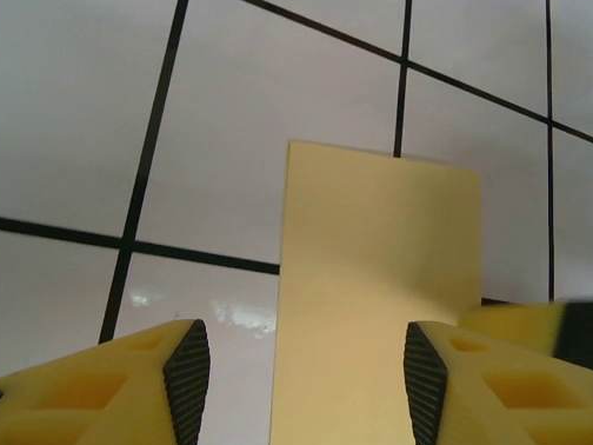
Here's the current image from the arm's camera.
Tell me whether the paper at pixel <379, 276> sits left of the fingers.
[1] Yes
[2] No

2

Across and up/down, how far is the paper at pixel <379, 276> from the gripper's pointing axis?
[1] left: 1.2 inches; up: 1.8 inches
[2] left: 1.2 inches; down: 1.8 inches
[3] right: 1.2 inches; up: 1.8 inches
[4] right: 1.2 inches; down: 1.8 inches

4

